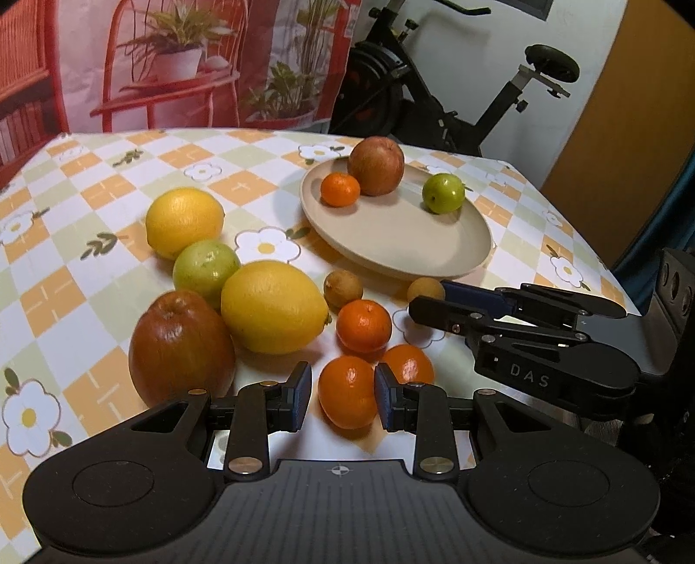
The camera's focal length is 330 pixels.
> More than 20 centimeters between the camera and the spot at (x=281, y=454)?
no
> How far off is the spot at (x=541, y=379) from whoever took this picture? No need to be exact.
12 centimeters
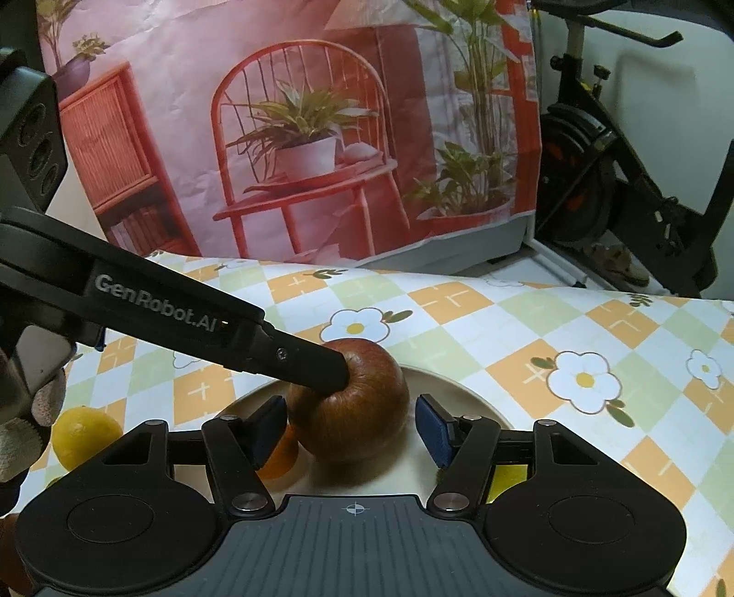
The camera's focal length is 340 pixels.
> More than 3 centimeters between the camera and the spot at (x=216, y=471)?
yes
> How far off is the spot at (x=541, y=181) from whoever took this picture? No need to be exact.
98 centimeters
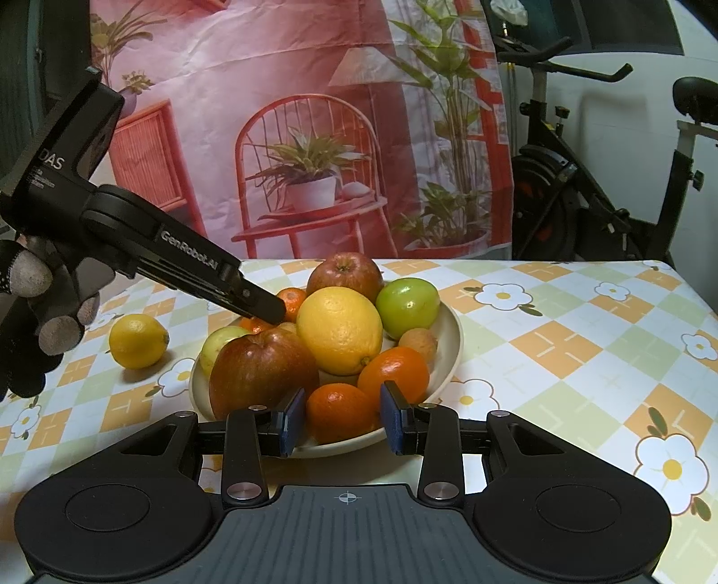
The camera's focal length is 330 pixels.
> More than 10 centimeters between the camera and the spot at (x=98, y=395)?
yes
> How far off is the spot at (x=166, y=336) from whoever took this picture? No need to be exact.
29 centimeters
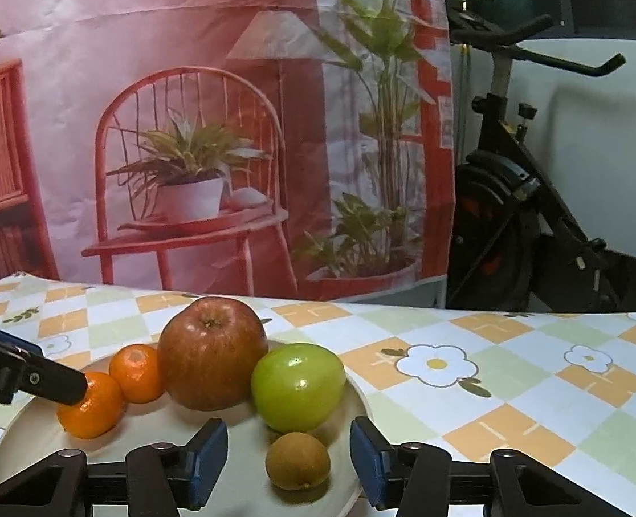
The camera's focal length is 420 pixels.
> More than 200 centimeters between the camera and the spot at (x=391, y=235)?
no
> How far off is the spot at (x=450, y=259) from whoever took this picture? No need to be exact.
130 centimeters
